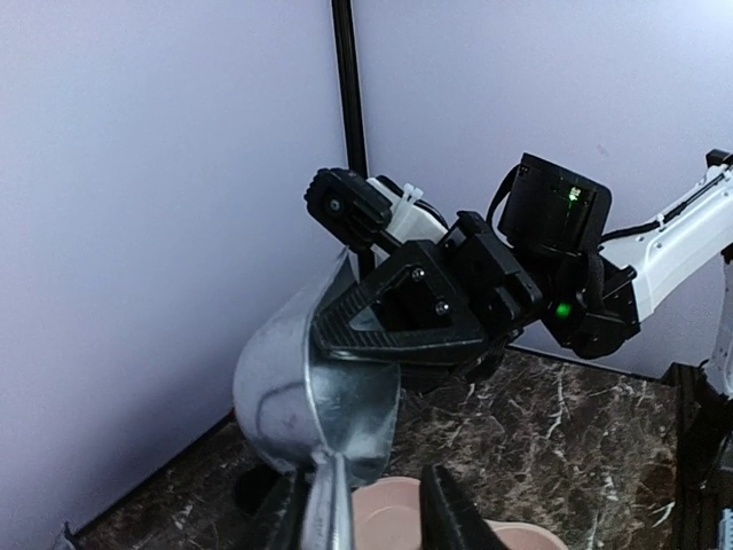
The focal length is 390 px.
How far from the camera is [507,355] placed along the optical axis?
717mm

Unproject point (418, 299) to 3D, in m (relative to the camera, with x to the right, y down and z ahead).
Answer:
(0.030, 0.011, 0.194)

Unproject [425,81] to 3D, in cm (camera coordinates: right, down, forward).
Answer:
(13.3, -38.0, 69.7)

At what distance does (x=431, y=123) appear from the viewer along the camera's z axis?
729mm

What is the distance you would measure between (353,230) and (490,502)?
427 mm

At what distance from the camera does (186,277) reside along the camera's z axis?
1.833 feet

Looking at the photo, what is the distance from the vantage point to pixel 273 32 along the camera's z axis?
1.944ft

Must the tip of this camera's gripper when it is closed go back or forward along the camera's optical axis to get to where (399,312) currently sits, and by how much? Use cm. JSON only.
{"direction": "forward", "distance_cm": 11.3}

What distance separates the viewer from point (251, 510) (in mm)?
418

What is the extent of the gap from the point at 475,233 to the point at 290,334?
4.50 inches

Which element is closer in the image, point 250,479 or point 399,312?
point 399,312

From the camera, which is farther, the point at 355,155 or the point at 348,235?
the point at 355,155

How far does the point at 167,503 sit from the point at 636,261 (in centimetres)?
64.4

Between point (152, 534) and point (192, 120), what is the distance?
60.1 cm

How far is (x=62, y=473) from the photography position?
1.316 ft

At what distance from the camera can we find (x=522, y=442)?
526 mm

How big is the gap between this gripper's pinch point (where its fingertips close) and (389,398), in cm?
7.5

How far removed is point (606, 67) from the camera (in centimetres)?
49.4

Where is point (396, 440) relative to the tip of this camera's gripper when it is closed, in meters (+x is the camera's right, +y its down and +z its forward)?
(0.058, 0.197, 0.474)

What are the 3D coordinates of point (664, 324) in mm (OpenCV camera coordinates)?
(594, 93, 596)

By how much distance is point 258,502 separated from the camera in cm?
44.2

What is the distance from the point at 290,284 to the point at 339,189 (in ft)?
1.780

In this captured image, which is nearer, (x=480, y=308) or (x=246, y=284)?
(x=480, y=308)

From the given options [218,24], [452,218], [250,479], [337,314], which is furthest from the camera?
[452,218]

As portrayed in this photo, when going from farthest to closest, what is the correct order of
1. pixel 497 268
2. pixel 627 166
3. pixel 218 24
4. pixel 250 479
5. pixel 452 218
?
pixel 452 218, pixel 627 166, pixel 218 24, pixel 250 479, pixel 497 268

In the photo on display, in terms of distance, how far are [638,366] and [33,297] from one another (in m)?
1.032

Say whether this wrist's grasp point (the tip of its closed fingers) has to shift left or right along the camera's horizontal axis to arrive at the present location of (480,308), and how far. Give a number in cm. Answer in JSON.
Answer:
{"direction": "right", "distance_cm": 5.7}
